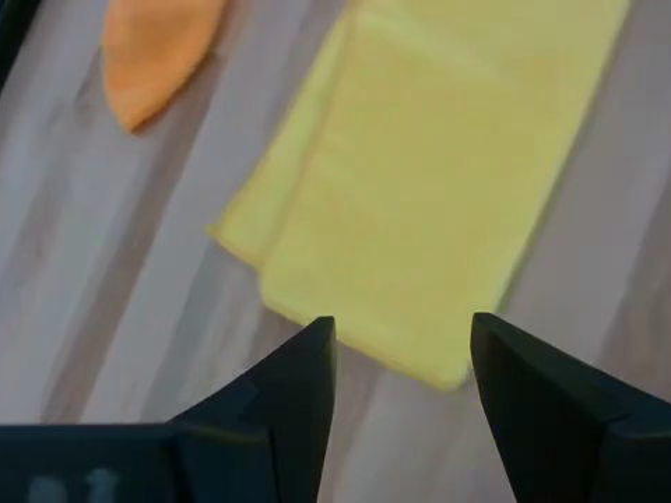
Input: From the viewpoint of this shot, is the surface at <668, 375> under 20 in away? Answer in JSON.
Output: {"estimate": true}
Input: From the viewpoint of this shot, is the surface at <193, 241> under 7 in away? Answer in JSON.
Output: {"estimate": false}
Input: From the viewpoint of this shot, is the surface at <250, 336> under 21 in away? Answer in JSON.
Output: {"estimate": true}
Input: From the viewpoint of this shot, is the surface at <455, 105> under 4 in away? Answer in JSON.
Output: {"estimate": false}
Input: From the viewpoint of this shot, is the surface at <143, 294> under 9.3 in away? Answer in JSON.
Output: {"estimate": false}
